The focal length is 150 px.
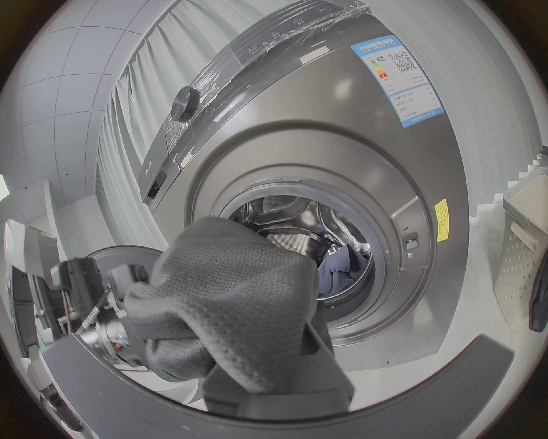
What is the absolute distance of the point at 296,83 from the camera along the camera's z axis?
0.424 ft

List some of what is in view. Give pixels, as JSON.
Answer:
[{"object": "grey garment", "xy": [228, 285]}]

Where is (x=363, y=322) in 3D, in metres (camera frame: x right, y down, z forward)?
(0.171, 0.198, 0.222)

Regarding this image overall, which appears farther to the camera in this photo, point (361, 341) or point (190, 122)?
point (361, 341)

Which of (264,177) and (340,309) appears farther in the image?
(340,309)

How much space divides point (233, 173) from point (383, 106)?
0.209 meters

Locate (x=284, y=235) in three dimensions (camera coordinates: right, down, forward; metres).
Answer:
(0.039, 0.067, 0.578)

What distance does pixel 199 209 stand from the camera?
0.267 meters

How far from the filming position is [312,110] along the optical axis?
0.138 meters

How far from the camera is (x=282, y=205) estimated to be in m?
0.517

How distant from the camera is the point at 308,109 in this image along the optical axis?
139 millimetres

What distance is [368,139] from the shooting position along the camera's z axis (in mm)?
131

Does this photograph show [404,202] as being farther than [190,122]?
No

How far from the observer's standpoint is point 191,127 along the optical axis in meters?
0.187

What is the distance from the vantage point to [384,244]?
164mm

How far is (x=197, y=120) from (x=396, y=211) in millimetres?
299

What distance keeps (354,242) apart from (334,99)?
1.477 feet

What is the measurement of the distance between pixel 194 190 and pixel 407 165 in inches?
12.48
